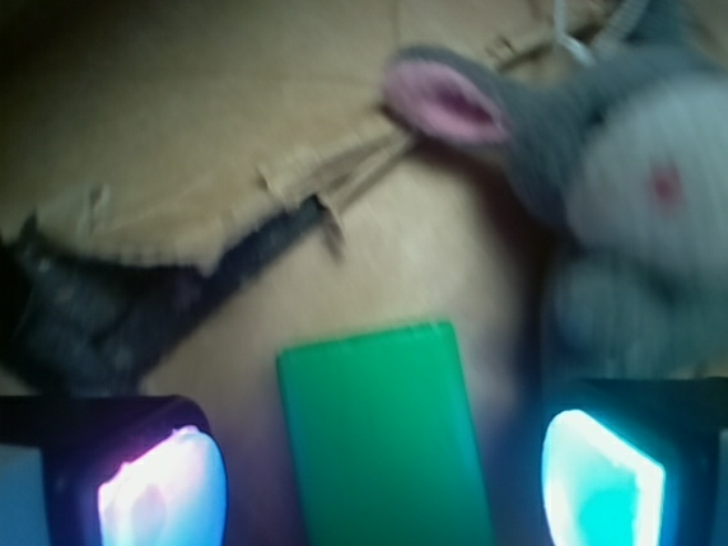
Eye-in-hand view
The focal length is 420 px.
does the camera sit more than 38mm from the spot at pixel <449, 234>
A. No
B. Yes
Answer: B. Yes
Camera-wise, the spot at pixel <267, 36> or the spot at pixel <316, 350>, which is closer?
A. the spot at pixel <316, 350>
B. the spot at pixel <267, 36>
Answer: A. the spot at pixel <316, 350>
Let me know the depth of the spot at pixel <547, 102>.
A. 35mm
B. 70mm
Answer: B. 70mm
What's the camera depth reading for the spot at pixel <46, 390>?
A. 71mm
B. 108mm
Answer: A. 71mm
